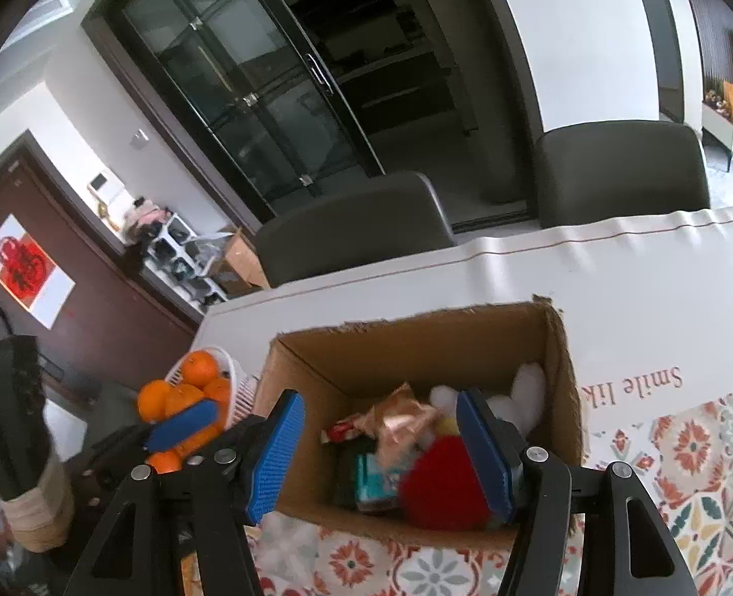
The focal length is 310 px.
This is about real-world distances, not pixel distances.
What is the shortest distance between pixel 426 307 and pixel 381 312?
0.068m

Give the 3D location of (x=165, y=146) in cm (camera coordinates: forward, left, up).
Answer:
(118.6, 101.8, 77.5)

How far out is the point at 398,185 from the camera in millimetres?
442

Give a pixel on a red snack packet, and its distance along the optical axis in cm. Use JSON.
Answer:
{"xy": [342, 428], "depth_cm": 28.4}

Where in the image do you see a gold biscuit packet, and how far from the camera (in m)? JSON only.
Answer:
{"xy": [405, 423], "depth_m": 0.235}

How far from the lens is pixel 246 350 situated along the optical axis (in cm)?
53.6

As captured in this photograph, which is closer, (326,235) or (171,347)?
(326,235)

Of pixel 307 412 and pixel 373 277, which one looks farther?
pixel 373 277

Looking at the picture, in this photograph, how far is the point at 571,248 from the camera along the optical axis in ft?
1.167

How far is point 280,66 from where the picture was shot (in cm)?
97.6

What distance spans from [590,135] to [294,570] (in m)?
0.730

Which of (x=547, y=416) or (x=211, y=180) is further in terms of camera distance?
(x=211, y=180)

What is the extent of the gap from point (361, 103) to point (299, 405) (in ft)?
10.491

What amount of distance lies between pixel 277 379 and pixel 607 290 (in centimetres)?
38.4

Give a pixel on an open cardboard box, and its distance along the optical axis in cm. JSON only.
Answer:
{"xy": [425, 345], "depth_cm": 23.3}

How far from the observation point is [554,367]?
0.598 ft

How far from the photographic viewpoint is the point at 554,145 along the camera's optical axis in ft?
1.197

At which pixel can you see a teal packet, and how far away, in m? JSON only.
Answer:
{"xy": [375, 475], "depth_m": 0.232}

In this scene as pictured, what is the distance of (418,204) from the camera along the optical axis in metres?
0.445

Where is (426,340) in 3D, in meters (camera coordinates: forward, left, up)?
(0.227, -0.045, -0.031)

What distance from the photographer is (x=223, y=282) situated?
1698 millimetres
